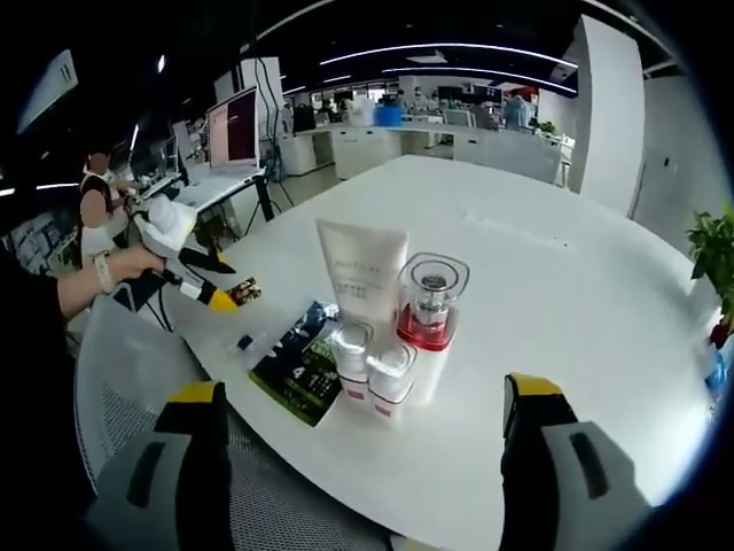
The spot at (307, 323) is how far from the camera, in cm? It's roughly 32.3 centimetres from the lens.
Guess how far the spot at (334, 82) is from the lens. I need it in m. Roughly 4.178 metres.
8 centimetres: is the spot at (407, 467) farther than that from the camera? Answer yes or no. yes
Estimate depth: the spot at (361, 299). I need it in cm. Maybe 16.4 centimetres.
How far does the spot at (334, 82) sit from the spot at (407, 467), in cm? About 611.8 centimetres, straight-line.
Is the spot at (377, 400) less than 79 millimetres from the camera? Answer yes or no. no
